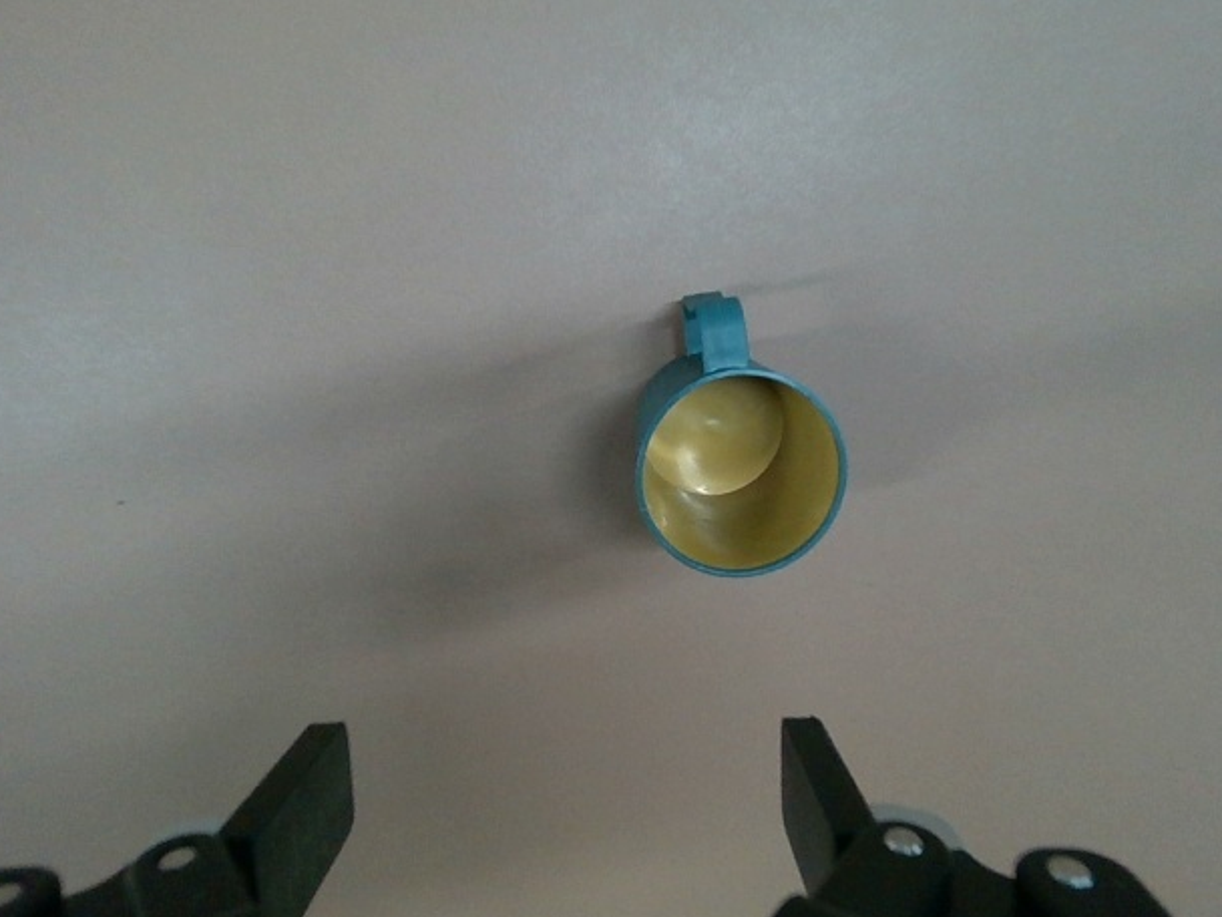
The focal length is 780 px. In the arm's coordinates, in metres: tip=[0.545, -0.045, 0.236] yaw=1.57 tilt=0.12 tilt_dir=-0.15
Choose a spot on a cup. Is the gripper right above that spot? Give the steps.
Cup: at (736, 469)
Spot straight below the gripper: (601, 459)
Offset right in the image ≈ 0.068 m
Offset up in the image ≈ -0.005 m
Image right, in the arm's axes = (cos(yaw), sin(yaw)) = (cos(1.57), sin(1.57)) = (0.001, 1.000)
Image up, in the arm's axes = (-sin(yaw), cos(yaw)) = (-1.000, 0.001)
Move = offset right × image right + offset up × image up = 0.068 × (0.001, 1.000) + (-0.005) × (-1.000, 0.001) = (0.005, 0.068) m
Goal = tip + move = (0.545, -0.045) + (0.005, 0.068) = (0.550, 0.023) m
Length of the move = √(0.005² + 0.068²) = 0.068 m
Lined up (within 0.02 m)? 0.068 ≥ 0.02, so no
